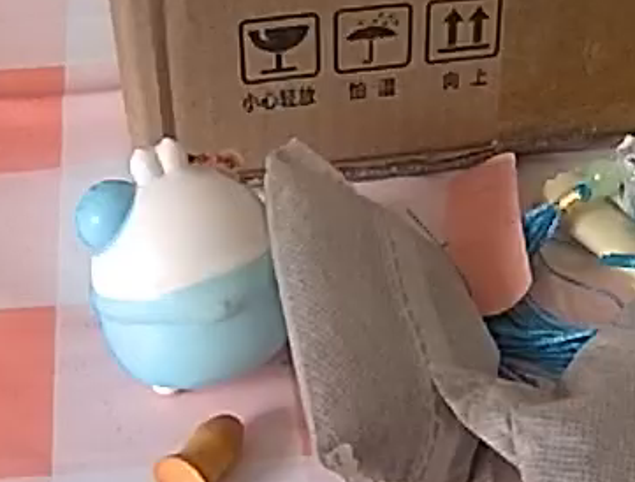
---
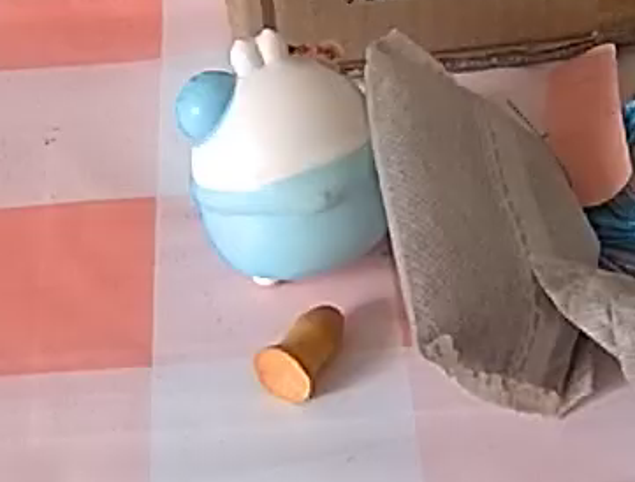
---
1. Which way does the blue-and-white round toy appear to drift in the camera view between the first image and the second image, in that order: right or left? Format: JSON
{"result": "right"}
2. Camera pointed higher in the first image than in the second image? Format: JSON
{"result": "yes"}
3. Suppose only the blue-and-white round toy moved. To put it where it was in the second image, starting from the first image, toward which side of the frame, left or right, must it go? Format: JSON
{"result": "right"}
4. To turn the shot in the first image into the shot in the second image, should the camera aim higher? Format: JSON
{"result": "no"}
